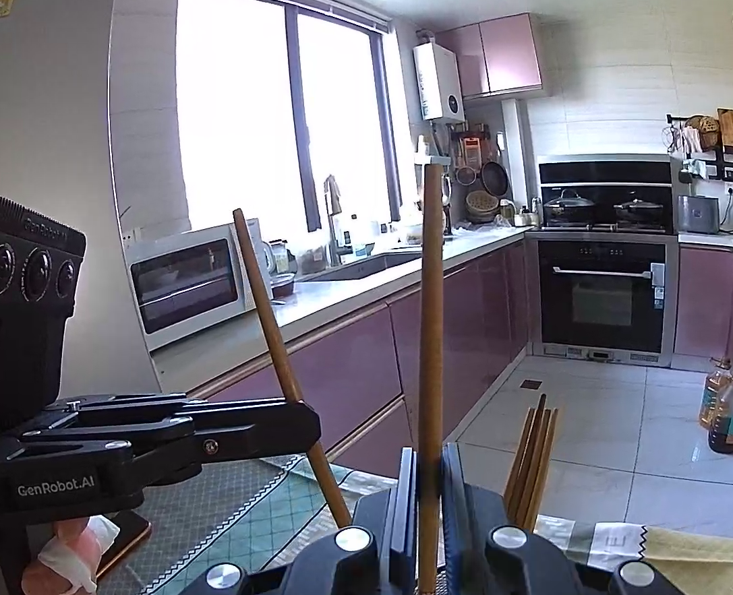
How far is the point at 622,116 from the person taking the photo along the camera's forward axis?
6.996 ft

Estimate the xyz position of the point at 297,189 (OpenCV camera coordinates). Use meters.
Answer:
(-0.324, -0.502, 1.863)

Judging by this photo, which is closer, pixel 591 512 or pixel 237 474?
pixel 237 474

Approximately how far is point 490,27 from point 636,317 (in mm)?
2078

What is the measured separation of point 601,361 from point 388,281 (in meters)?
1.628

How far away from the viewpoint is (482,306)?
183.9 cm

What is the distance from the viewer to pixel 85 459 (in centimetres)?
8.8

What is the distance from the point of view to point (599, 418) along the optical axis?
1616 millimetres

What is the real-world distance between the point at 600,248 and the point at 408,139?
1261mm

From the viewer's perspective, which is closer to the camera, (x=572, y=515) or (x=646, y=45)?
(x=572, y=515)

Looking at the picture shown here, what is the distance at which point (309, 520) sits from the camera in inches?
15.87

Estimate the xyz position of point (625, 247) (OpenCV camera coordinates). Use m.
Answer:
(1.363, -0.314, 1.902)

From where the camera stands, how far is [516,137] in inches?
100.70

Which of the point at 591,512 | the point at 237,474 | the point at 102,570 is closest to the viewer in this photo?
the point at 102,570

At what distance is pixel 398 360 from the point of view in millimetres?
1289

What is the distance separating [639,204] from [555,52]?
125.4cm

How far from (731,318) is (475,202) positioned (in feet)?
5.870

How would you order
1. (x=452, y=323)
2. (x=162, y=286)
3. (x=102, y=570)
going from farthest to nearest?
1. (x=452, y=323)
2. (x=162, y=286)
3. (x=102, y=570)

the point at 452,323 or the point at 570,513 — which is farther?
the point at 452,323

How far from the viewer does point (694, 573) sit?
0.202 metres

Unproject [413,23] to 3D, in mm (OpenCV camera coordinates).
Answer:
(228, -1830, 2293)

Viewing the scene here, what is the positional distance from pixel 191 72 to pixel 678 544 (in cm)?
186.2

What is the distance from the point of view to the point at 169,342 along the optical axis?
2.975 ft
